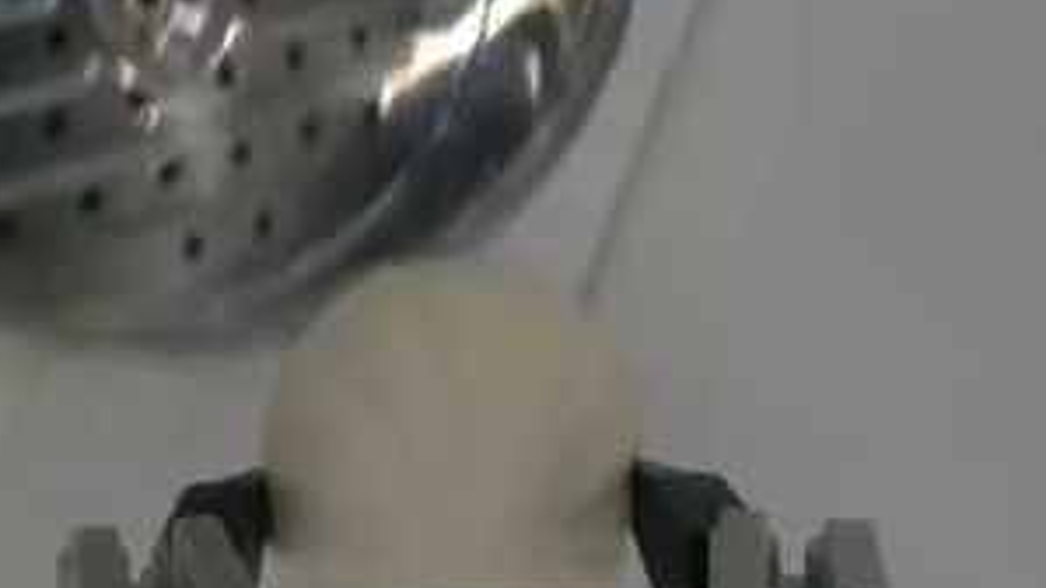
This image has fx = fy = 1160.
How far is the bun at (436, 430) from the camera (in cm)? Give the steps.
True size: about 7.6 cm
Edge pixels: (264, 430), (641, 430)
Apparent size = 641 - 264 = 377 px
Distance = focal length * true size / apparent size = 1160 * 7.6 / 377 = 23.4 cm
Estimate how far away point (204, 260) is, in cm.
33.5
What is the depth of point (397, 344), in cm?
23.2
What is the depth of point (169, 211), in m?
0.336
